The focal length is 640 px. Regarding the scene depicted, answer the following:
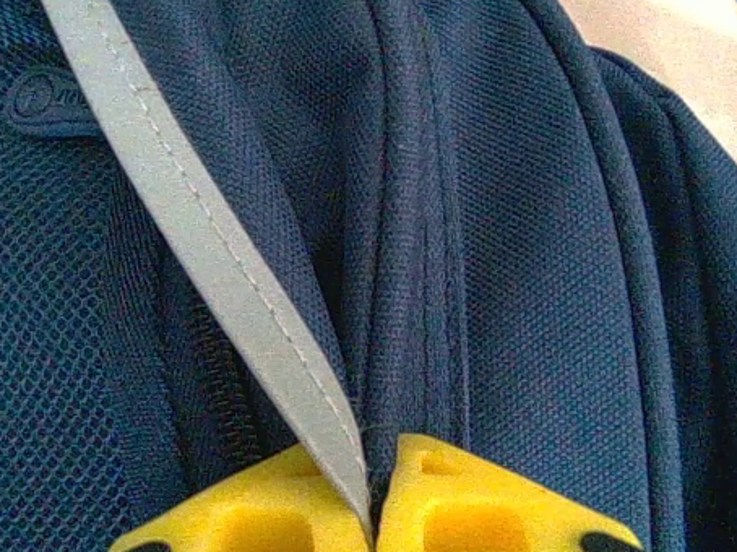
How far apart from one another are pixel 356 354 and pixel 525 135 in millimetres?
52

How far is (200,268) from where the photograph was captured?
0.249ft

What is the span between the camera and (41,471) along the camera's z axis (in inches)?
3.94

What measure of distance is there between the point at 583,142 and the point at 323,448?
0.07m

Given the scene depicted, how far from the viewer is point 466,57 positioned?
112mm

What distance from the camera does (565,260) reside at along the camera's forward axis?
0.10 metres

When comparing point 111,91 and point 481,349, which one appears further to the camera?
point 481,349

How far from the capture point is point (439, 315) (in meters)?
0.10

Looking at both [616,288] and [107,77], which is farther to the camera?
[616,288]

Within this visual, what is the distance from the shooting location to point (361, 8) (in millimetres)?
96

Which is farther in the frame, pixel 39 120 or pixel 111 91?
pixel 39 120

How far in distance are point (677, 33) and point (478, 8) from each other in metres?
0.64

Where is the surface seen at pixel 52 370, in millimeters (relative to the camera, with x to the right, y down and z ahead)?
(-50, 15, 102)

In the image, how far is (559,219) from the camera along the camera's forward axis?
0.347 ft

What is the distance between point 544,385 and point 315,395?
0.140 ft

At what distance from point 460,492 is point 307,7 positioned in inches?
2.95

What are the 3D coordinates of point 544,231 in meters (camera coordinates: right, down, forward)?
(0.029, -0.007, 0.106)

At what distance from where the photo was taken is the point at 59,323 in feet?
0.34

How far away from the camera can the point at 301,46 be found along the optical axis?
9.9cm

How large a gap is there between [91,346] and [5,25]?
5.6 cm

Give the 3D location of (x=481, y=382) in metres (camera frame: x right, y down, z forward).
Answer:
(0.018, 0.016, 0.101)
